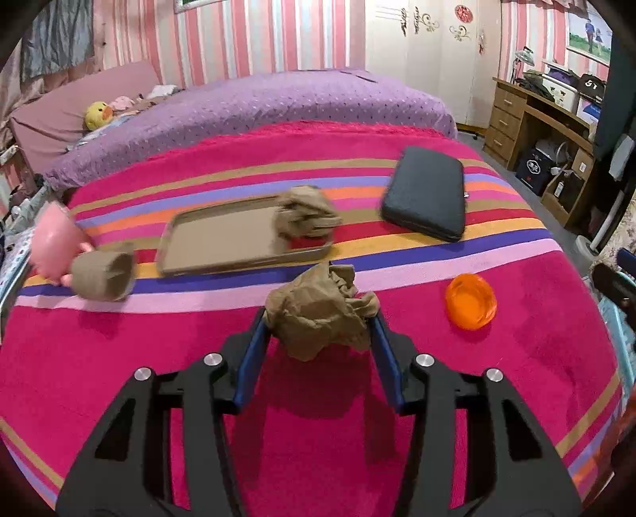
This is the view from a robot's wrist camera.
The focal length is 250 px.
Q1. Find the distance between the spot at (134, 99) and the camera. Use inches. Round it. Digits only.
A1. 57

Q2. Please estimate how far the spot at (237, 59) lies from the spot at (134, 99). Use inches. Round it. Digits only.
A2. 46

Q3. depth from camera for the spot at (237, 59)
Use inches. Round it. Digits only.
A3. 76

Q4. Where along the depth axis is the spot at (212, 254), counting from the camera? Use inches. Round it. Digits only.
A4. 7

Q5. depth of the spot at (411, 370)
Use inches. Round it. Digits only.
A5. 3

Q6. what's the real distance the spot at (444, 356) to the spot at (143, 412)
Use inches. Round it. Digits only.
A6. 6

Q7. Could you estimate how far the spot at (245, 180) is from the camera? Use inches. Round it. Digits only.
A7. 10

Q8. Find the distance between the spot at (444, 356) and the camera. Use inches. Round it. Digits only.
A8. 5

